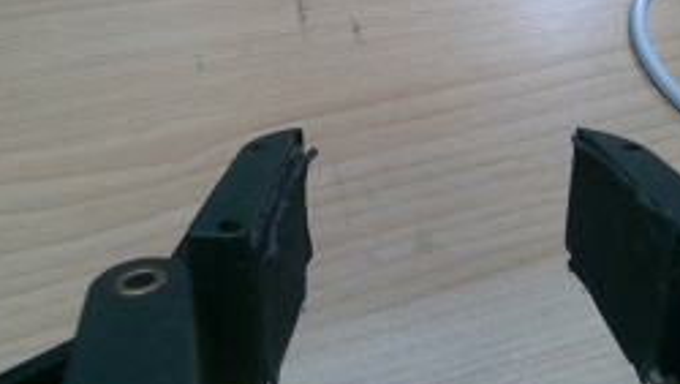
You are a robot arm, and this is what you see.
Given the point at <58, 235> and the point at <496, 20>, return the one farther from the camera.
The point at <496, 20> sits farther back.
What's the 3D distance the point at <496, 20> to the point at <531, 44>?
The distance is about 19mm.
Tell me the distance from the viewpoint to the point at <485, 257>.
175mm from the camera.
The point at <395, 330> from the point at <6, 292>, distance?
roughly 113mm
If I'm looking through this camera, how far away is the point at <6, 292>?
Estimated at 179mm.
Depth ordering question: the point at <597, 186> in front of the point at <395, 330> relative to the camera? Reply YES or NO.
YES
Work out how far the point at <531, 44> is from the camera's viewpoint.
Somewhere near 225mm.
